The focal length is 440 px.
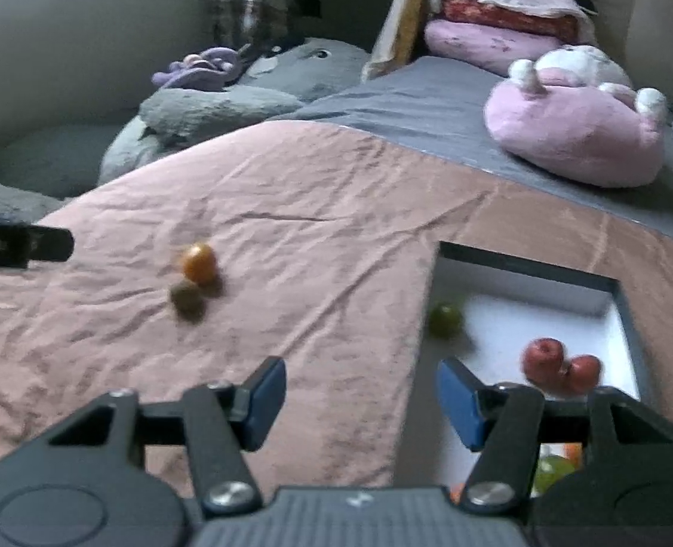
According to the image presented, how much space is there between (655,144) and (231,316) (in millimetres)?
630

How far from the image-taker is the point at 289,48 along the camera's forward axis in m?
1.35

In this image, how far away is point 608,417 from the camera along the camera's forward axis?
7.1 cm

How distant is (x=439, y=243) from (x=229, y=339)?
0.19 m

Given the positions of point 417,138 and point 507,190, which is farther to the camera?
point 417,138

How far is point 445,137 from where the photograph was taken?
2.263ft

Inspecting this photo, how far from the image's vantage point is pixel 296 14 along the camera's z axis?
5.286 ft

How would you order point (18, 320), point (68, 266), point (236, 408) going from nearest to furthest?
point (236, 408), point (18, 320), point (68, 266)

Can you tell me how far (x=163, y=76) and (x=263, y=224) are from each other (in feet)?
2.70

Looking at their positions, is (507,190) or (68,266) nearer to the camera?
(68,266)

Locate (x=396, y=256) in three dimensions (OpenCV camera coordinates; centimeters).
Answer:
(5.7, -1.6, 42.4)

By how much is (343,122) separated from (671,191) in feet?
1.99

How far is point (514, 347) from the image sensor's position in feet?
1.11

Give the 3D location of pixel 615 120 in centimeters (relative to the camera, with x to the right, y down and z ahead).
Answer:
(40.7, -22.3, 53.0)

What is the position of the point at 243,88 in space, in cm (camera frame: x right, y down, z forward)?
(-26.2, -51.0, 114.0)

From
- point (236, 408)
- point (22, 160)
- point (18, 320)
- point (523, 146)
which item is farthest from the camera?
point (22, 160)

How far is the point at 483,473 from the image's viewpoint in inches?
2.43

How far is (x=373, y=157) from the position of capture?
576 millimetres

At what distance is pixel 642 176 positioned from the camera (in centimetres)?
55.5

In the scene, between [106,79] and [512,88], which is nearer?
[512,88]

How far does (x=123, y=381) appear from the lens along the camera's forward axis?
0.943 ft

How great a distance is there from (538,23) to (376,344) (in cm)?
112.4

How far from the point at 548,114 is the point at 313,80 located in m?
0.87
